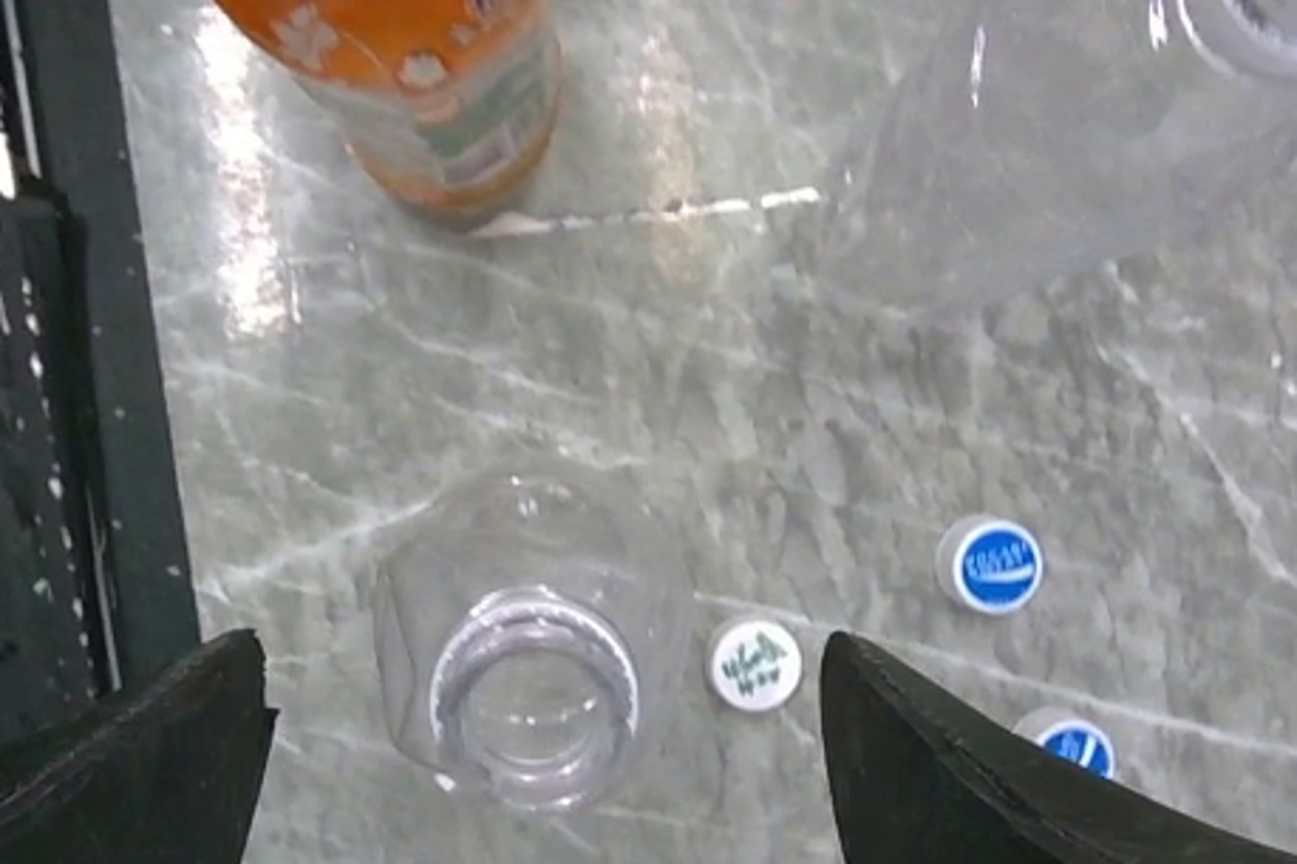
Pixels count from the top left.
Toward the blue-topped bottle cap seen at (989,559), the colourless plastic bottle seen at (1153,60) must move in the image in this vertical direction: down.
the depth move for the blue-topped bottle cap seen at (989,559) to reach the colourless plastic bottle, relative to the camera, is closer
to get centred horizontally in the frame, the blue-topped bottle cap seen at (989,559) needs to go left.
